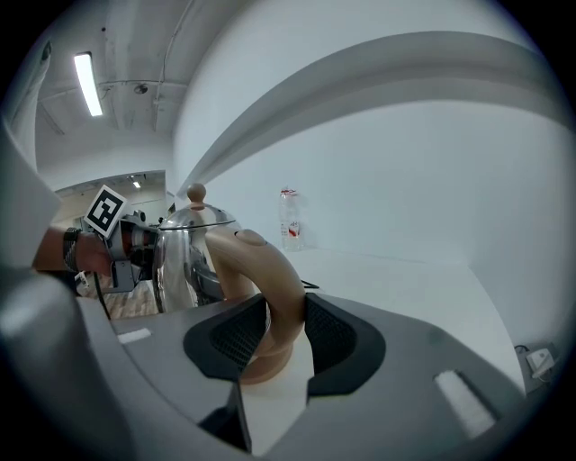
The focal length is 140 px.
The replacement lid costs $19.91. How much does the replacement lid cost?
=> The replacement lid costs $19.91.
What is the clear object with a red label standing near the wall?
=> A plastic bottle
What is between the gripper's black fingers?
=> A tan, curved handle
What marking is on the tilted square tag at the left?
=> It has a black and white square marker pattern, like a simple QR code.
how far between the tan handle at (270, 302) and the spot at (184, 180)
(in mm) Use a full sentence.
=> From the tan handle at (270, 302) to the spot at (184, 180) it is 2101mm.
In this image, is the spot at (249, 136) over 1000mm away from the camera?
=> no
